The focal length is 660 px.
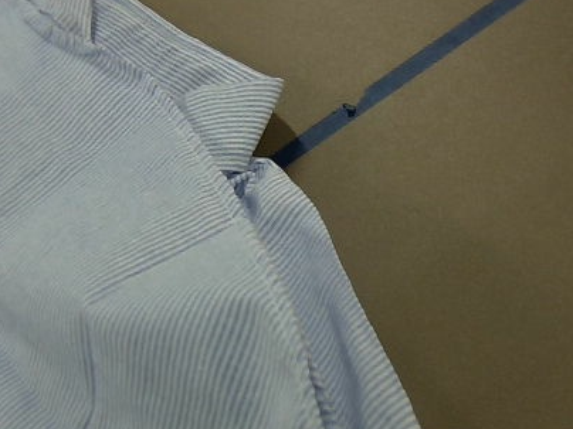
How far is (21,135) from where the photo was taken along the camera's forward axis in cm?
33.0

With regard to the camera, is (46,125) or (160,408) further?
(46,125)

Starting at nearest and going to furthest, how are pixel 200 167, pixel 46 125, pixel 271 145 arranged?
pixel 200 167
pixel 271 145
pixel 46 125

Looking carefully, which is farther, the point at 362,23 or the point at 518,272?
the point at 362,23

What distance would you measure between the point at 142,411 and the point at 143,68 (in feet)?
0.566

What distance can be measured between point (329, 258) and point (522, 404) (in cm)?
9.0

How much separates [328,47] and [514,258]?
0.137 m

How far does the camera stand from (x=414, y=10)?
31.2 cm

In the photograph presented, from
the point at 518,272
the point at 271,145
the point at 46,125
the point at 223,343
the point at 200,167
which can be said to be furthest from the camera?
the point at 46,125

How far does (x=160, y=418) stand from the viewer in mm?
236

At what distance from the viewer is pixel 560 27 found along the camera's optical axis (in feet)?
0.942

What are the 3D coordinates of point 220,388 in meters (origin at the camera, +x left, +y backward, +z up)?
(0.023, -0.224, -0.060)

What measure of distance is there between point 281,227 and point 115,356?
3.12 inches

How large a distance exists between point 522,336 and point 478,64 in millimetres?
124

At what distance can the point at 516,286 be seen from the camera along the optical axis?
0.247m

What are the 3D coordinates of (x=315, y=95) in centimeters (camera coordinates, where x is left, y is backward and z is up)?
(-1.4, -31.0, 5.5)

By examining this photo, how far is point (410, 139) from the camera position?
11.19 inches

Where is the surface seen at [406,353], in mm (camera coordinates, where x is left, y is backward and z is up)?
(-47, -250, -54)

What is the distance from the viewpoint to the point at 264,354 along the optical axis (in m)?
0.218

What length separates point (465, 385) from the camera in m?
0.238

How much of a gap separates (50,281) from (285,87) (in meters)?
0.137

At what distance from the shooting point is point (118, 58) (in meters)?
0.339

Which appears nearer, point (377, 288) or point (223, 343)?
point (223, 343)
